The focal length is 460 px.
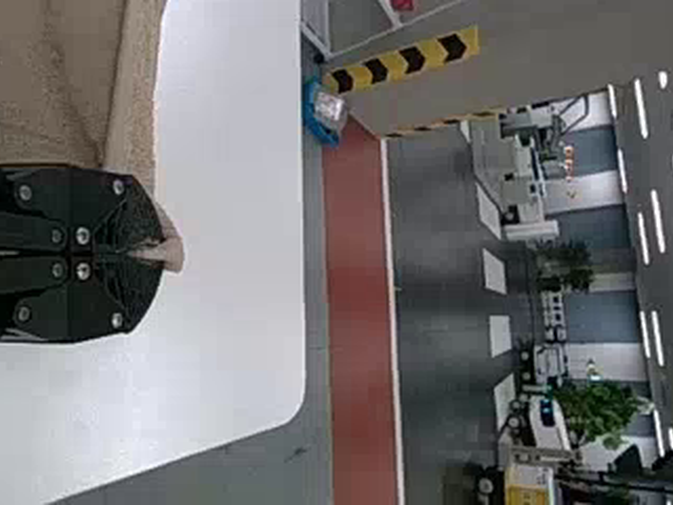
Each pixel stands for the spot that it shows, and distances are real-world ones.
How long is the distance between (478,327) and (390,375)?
9.854 feet

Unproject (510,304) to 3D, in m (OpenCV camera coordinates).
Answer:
(3.038, 0.905, 8.156)

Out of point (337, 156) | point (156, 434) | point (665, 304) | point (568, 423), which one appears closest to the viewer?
point (156, 434)

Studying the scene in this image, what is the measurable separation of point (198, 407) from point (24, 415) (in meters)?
0.127

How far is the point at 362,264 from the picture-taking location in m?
2.740

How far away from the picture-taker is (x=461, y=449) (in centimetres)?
435.4

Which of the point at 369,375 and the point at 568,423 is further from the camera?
the point at 568,423

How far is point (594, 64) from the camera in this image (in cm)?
225.2

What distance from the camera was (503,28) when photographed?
1999 mm

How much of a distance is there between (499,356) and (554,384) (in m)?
2.510

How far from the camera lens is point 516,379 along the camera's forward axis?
7.861 m

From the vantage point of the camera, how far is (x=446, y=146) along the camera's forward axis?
5123 millimetres

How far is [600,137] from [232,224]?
52.040 feet

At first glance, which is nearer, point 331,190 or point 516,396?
point 331,190

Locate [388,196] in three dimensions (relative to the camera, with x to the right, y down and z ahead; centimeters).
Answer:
(36.2, -39.7, 326.9)

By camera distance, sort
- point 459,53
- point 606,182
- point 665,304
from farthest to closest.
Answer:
point 606,182
point 665,304
point 459,53

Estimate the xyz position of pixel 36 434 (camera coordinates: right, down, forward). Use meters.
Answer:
(-0.161, 0.098, 0.237)

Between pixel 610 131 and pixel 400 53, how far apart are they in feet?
45.991

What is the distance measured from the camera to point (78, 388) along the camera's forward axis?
259mm

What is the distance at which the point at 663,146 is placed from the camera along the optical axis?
8145 mm

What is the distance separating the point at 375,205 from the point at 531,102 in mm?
1079

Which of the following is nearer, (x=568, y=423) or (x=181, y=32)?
(x=181, y=32)

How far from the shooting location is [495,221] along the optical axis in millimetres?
7753
